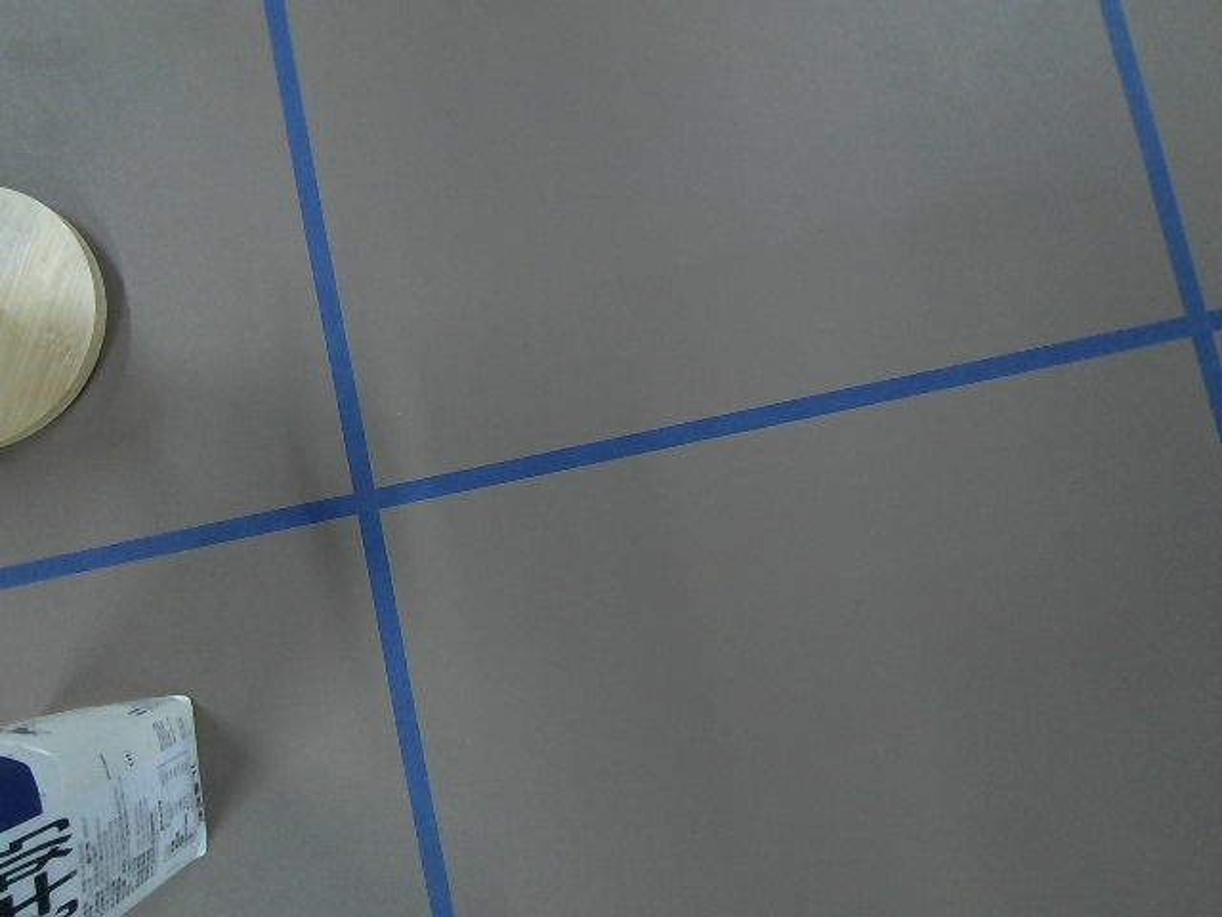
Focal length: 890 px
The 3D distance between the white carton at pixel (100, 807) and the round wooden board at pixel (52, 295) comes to 23.8 centimeters.
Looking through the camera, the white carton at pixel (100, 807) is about 33.2 centimeters away.
